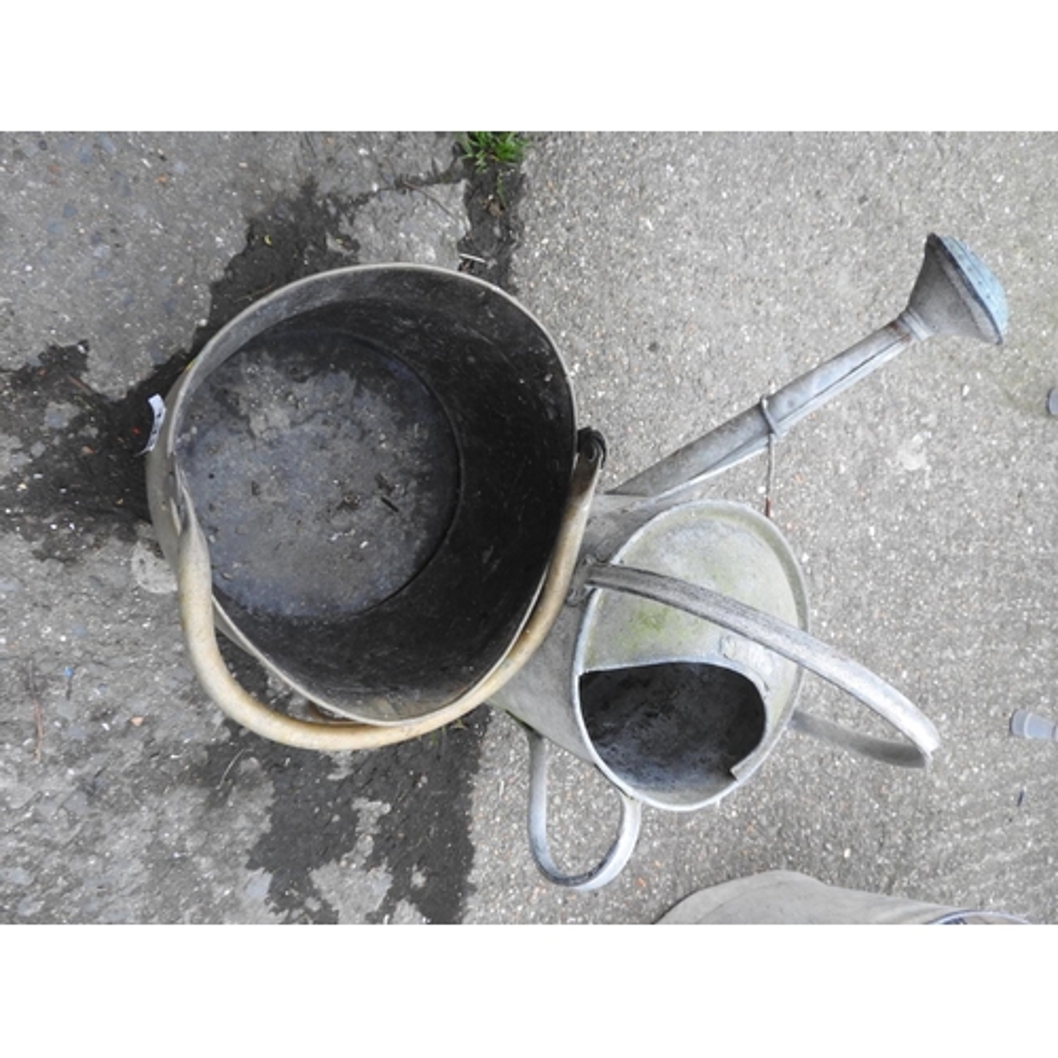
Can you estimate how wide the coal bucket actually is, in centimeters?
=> The coal bucket has a width of 34.5 centimeters.
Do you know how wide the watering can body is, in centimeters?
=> The physical width of the watering can body comes out to 21.6 centimeters.
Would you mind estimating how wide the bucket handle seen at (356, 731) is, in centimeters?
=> The bucket handle seen at (356, 731) is roughly 25.6 centimeters across.
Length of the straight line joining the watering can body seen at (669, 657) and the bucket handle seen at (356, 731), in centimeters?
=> The segment joining the watering can body seen at (669, 657) and the bucket handle seen at (356, 731) has a length of 21.8 centimeters.
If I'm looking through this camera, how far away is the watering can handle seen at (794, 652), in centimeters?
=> The distance between the lens and the watering can handle seen at (794, 652) is 91.0 centimeters.
